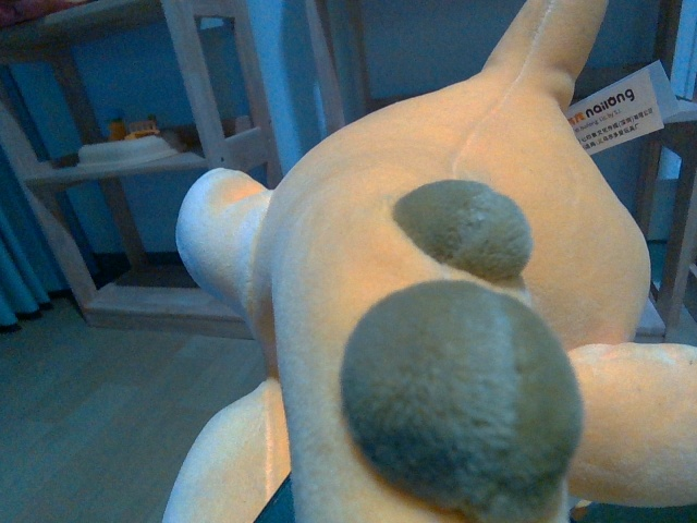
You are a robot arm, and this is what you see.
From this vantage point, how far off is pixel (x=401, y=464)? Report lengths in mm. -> 58 mm
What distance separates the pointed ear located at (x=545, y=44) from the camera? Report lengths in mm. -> 141 mm
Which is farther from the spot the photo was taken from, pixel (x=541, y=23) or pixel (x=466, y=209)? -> pixel (x=541, y=23)
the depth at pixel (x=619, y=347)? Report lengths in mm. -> 105 mm
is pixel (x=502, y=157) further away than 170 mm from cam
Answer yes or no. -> no
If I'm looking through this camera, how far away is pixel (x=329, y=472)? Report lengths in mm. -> 64 mm
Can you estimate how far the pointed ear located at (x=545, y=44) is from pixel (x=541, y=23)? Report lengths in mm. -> 7 mm
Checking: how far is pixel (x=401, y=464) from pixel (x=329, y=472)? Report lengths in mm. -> 13 mm
